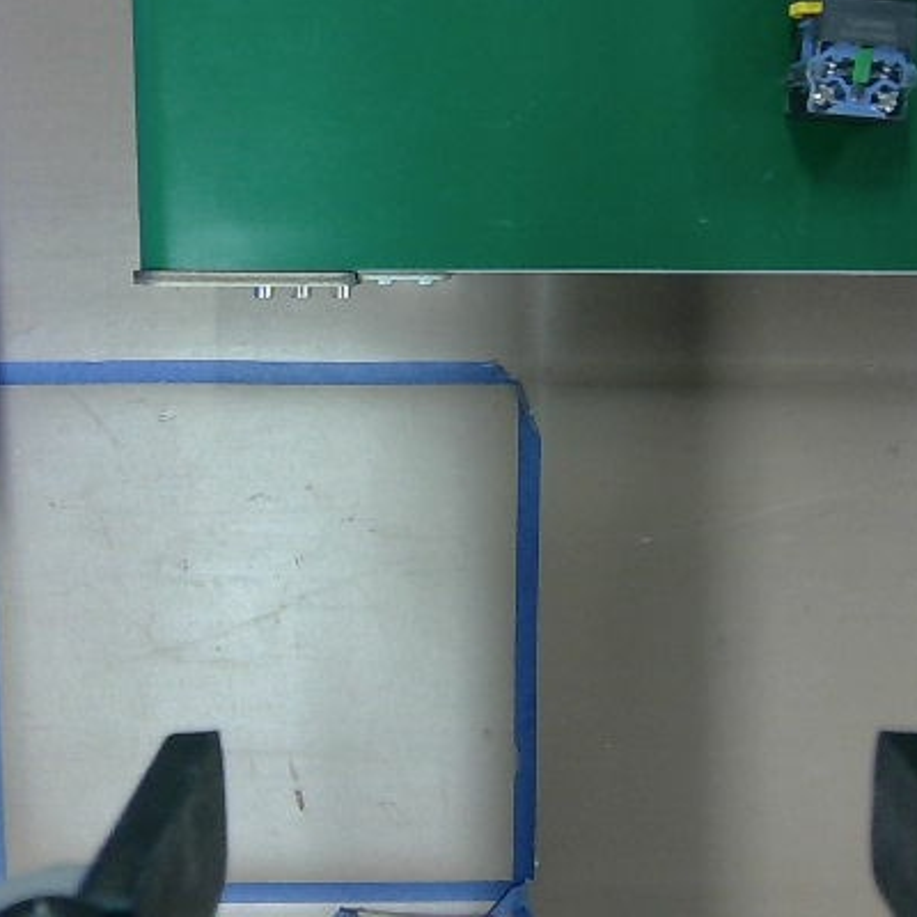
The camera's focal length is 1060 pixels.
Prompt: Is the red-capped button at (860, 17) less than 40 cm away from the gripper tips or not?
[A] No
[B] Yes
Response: B

